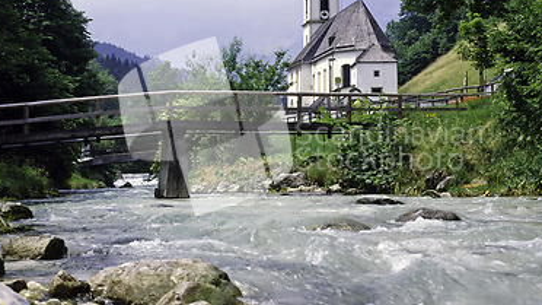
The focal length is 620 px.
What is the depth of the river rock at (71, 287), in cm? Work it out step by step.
Opposite edges: (48, 288), (90, 288)
Actual size ≈ 37.1 cm
Apparent size = 90 - 48 = 42 px
Depth = focal length * actual size / apparent size = 620 * 37.1 / 42 = 547.7 cm
